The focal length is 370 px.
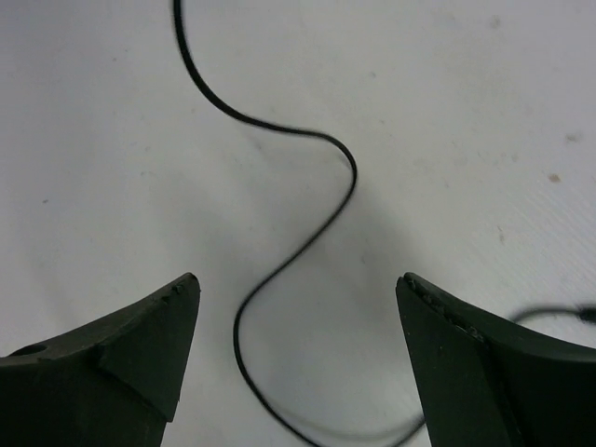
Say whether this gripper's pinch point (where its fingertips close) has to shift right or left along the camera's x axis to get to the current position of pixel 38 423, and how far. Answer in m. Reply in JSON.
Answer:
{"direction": "left", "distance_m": 0.041}

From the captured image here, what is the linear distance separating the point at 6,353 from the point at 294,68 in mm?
294

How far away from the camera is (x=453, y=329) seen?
96 mm

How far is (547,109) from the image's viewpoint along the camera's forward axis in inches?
8.70

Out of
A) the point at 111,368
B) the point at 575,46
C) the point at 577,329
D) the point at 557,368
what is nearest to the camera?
the point at 557,368

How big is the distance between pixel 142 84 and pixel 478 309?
11.12 inches

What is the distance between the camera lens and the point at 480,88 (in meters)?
0.23

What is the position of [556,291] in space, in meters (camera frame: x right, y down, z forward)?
(0.143, 0.037, 0.204)

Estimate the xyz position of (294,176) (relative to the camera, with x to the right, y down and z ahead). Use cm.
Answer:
(-0.5, -3.3, 24.5)

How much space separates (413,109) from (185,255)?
7.11 inches

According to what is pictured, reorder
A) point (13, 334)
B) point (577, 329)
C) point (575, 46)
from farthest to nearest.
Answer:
point (13, 334), point (575, 46), point (577, 329)

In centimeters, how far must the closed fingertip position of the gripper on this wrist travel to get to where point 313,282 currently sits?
8.4

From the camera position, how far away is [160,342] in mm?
107

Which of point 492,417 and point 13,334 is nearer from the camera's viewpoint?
point 492,417

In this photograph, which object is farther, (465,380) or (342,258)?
(342,258)

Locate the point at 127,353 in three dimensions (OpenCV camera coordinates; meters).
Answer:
(-0.042, 0.030, 0.087)

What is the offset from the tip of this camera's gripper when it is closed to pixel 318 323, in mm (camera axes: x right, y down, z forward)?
(12, 37, 78)

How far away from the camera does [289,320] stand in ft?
0.76

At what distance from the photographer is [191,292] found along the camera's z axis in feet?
0.45

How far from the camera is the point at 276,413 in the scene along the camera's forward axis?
22.2cm

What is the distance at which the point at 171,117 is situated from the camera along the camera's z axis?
0.890 feet

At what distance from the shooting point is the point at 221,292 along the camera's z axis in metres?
0.24

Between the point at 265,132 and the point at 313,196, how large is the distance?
2.28 inches

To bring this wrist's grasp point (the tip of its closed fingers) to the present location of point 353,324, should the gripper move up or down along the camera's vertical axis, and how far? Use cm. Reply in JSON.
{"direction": "down", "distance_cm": 3.7}

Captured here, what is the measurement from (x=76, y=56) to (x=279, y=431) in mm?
326

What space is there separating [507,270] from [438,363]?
0.13m

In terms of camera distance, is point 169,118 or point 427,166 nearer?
point 427,166
